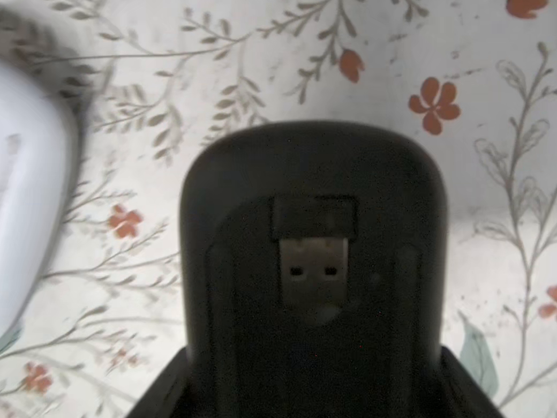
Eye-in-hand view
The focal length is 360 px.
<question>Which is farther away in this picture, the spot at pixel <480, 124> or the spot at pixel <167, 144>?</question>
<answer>spot at pixel <167, 144></answer>
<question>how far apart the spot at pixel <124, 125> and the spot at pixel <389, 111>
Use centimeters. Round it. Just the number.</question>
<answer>10</answer>
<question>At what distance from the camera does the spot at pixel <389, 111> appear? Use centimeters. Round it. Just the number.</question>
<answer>12</answer>
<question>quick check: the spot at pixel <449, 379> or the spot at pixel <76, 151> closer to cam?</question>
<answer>spot at pixel <449, 379></answer>
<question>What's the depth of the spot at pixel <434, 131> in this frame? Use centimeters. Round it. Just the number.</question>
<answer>12</answer>
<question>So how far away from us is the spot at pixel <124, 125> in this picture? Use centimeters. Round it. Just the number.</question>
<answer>15</answer>
